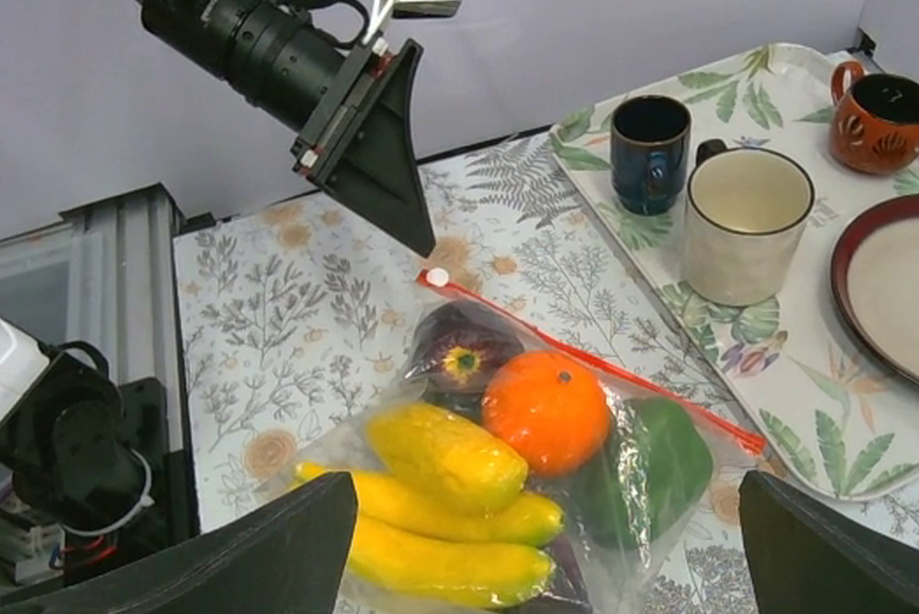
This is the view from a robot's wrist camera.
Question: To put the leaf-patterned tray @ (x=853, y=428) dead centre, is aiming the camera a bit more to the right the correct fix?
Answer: yes

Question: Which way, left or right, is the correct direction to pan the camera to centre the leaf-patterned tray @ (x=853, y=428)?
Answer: right

